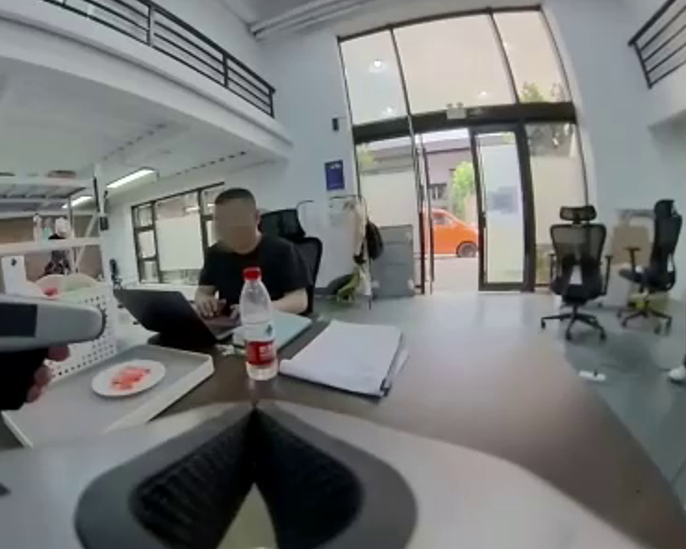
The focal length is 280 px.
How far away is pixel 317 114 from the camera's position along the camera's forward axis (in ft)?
12.79

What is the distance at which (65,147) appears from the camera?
213.4cm

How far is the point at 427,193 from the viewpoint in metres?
4.08

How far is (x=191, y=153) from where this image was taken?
11.694 feet

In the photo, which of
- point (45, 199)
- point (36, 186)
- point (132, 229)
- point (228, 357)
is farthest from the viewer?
point (132, 229)

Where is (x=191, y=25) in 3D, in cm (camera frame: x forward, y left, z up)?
(230.0, 159.6, 305.3)

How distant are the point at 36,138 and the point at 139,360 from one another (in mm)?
3414

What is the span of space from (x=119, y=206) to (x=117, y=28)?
15.900 ft

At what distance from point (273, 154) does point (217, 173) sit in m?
1.32

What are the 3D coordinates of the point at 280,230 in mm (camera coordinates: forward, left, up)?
(1568, 350, 252)

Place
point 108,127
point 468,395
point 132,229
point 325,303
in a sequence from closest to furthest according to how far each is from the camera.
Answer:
point 468,395
point 108,127
point 325,303
point 132,229

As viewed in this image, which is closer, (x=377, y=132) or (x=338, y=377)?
(x=338, y=377)

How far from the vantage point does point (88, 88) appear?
4.102 ft

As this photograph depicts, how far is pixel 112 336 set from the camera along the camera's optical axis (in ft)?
1.67

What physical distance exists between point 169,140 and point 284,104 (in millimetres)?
1999

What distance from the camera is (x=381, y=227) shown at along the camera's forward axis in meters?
4.01

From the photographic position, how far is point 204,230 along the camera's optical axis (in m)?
4.81

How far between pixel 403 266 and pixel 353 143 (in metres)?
1.89

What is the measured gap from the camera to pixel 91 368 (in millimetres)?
439

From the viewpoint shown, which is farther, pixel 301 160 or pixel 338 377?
pixel 301 160

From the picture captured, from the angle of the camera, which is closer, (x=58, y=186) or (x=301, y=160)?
(x=58, y=186)

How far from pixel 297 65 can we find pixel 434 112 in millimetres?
2232

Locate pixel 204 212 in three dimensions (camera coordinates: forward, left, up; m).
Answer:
(4.754, 2.575, 1.197)
